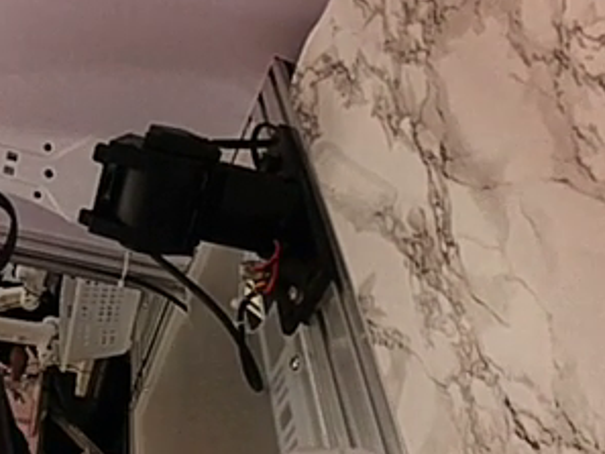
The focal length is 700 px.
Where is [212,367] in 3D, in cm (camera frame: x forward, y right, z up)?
(65.3, -8.5, -13.3)

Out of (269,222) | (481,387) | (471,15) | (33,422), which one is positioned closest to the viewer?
(481,387)

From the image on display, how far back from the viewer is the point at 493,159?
324 millimetres

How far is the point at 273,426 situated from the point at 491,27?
1.000 ft

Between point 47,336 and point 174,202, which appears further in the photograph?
point 47,336

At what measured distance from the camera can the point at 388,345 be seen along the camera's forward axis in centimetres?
37.4

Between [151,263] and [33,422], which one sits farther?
[33,422]

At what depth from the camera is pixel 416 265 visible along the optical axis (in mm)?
366

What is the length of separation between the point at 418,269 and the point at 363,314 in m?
0.058

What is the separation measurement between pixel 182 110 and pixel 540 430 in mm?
540

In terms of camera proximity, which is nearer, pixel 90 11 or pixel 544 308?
pixel 544 308

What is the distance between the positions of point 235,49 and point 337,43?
0.518 ft

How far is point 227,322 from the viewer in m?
0.619

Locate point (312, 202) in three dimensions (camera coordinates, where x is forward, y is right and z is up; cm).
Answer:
(51.0, 0.7, 1.8)

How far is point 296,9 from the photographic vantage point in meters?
0.652

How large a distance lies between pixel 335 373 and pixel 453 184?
14.4 cm

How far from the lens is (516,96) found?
0.317m

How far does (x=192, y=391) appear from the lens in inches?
27.50

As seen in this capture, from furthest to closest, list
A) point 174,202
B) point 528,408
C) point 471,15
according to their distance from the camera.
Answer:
1. point 174,202
2. point 471,15
3. point 528,408

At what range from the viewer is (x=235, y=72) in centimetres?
68.3

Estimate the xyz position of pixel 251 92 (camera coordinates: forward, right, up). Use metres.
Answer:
(0.703, -0.051, 0.136)

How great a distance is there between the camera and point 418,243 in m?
0.369
